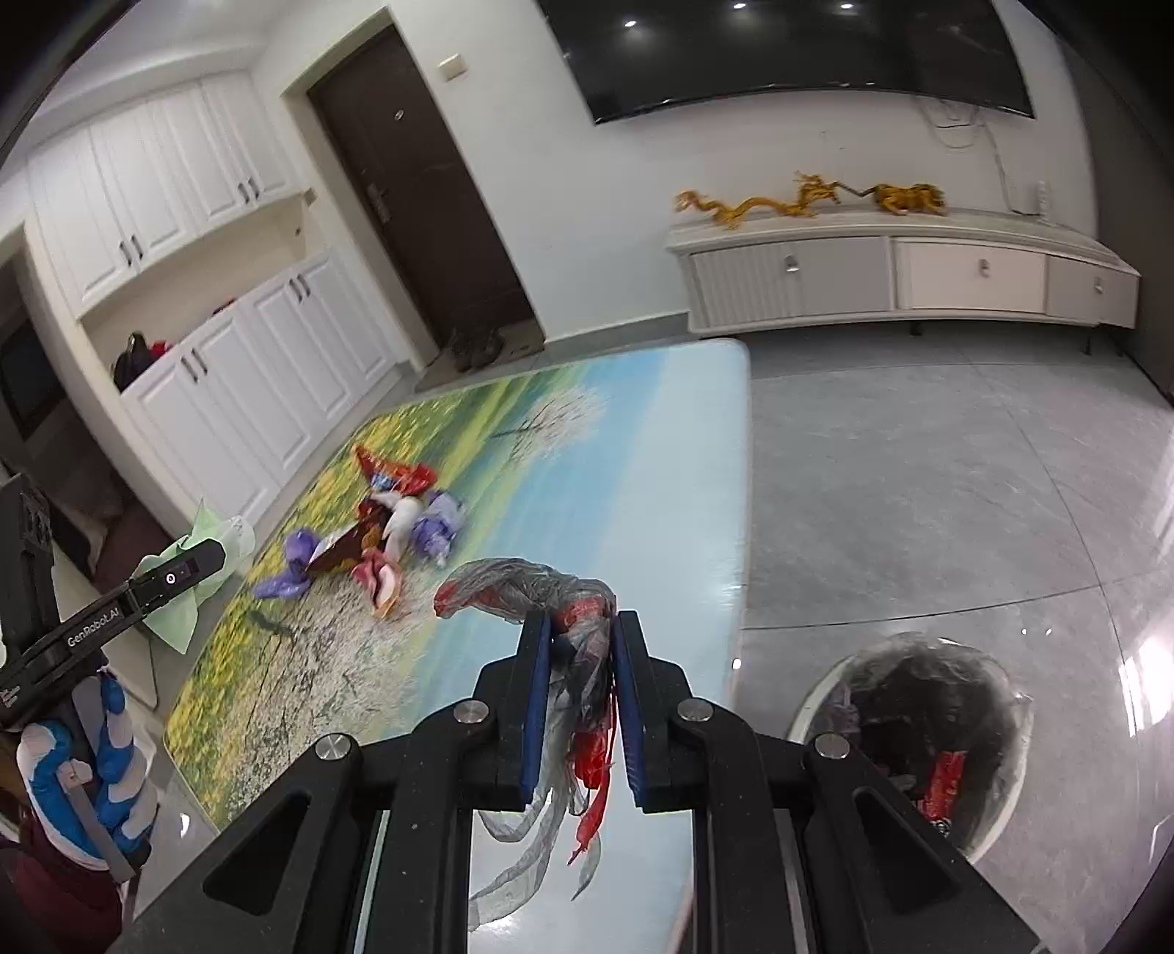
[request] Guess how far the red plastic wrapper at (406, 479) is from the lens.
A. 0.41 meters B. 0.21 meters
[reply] A
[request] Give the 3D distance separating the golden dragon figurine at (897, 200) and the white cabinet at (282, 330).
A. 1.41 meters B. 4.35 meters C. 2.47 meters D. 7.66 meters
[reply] C
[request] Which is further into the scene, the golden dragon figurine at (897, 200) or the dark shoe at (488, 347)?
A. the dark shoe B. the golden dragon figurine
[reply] A
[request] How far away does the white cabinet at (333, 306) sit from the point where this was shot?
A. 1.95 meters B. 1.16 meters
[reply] A
